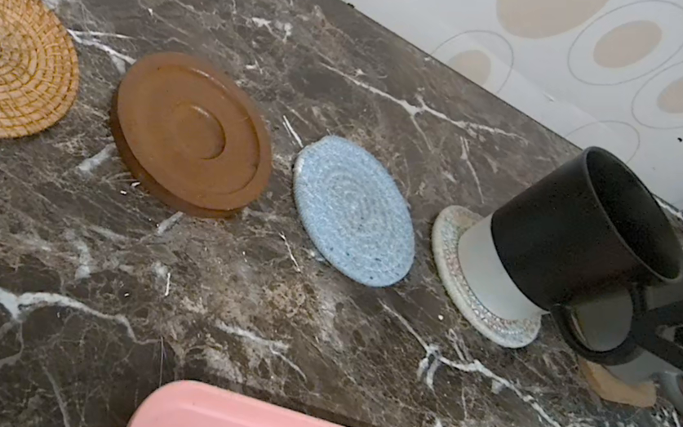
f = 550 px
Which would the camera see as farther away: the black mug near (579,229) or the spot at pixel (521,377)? spot at pixel (521,377)
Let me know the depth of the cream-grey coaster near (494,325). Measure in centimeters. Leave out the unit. 45.3
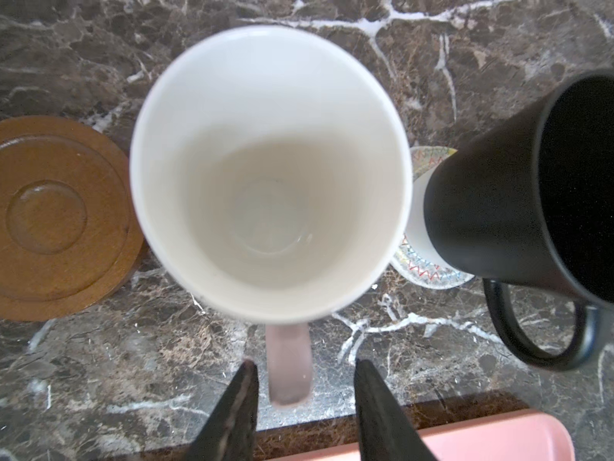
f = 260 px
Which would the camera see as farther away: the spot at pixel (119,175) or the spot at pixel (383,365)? spot at pixel (383,365)
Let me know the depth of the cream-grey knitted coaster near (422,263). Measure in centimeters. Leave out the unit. 19.7
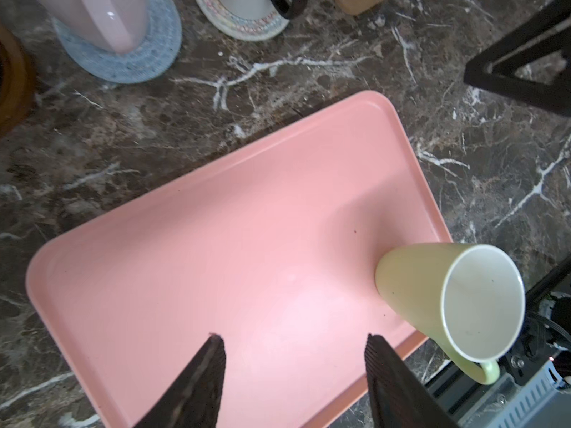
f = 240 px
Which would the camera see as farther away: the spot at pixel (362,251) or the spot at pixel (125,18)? spot at pixel (362,251)
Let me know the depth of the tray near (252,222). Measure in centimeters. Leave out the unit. 24.6
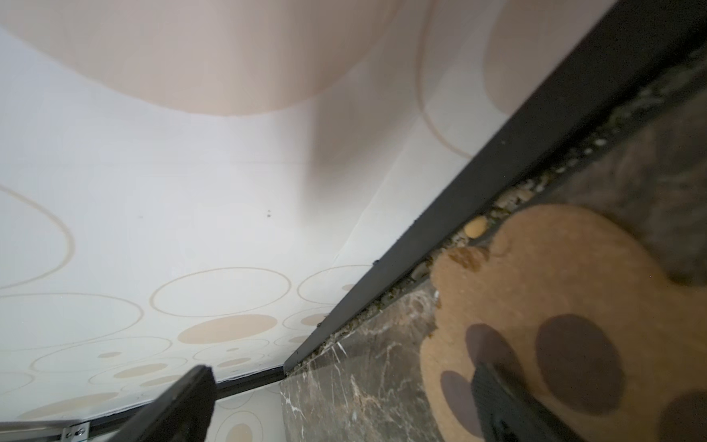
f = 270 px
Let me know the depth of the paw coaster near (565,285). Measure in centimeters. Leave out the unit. 7.5
